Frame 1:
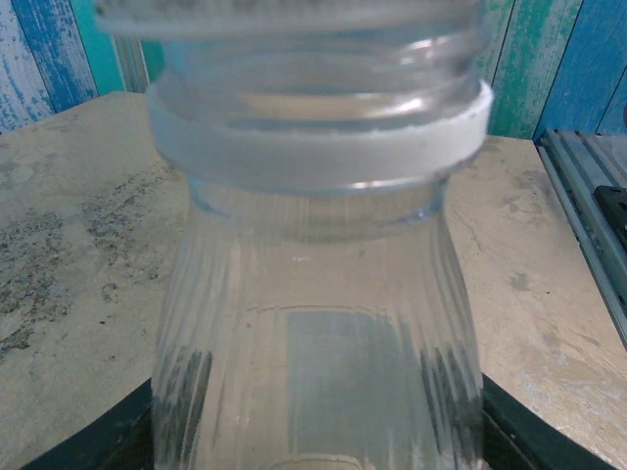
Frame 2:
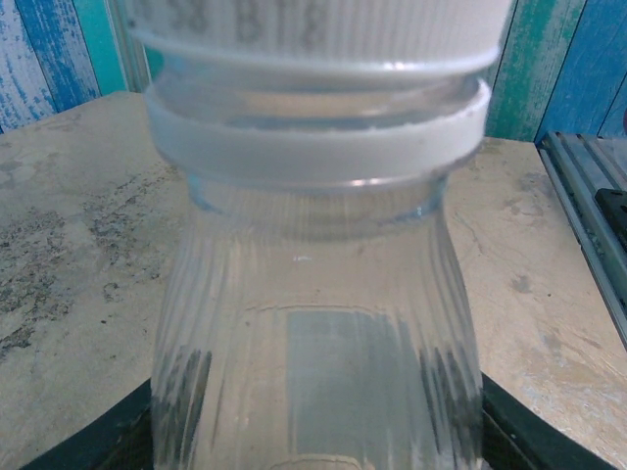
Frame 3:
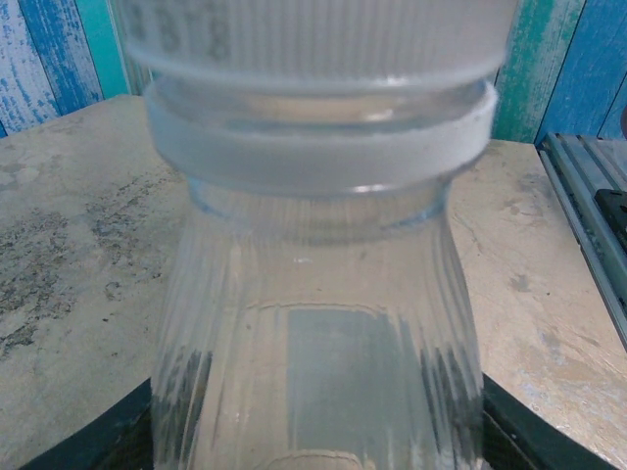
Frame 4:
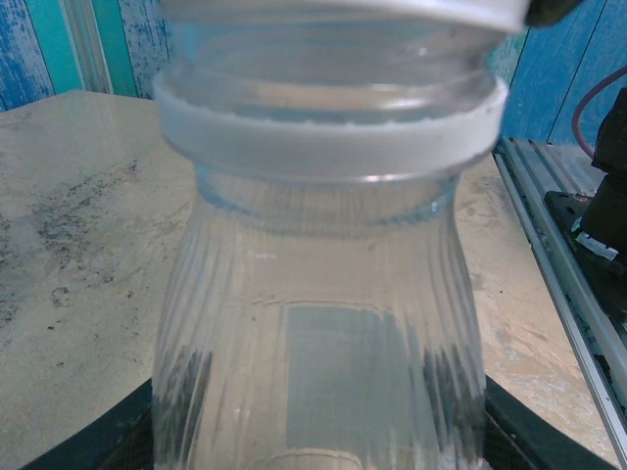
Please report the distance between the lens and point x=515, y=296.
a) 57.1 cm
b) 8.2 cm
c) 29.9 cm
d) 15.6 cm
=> c
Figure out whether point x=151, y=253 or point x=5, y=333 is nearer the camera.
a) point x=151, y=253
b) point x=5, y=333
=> b
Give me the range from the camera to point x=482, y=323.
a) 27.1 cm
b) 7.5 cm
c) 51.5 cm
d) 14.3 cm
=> a
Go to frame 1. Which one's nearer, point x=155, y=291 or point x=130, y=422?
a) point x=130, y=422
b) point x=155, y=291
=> a
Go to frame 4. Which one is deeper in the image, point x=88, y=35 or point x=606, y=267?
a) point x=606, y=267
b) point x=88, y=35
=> b
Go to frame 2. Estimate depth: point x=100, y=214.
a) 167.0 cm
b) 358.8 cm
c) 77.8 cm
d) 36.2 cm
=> d
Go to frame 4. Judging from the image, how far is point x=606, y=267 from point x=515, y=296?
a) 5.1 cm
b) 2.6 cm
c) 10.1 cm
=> c
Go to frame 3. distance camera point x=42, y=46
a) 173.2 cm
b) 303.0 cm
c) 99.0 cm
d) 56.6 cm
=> d
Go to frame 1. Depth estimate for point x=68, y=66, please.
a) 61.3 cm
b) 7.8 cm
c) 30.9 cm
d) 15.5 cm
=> a
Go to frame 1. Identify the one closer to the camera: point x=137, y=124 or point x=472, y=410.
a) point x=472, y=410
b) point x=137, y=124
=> a
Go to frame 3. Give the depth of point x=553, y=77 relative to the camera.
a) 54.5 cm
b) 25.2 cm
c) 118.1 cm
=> a
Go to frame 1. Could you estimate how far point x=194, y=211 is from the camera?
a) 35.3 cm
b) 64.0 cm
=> a
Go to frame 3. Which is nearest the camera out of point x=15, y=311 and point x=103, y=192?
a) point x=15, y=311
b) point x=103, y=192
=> a
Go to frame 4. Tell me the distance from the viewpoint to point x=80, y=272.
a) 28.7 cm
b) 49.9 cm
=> a
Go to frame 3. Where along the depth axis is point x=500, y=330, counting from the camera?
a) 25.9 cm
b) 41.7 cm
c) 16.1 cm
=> a
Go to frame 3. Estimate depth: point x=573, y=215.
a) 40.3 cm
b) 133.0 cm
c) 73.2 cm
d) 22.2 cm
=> a
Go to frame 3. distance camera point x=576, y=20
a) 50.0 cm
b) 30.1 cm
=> a
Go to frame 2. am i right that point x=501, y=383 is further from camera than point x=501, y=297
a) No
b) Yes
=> a
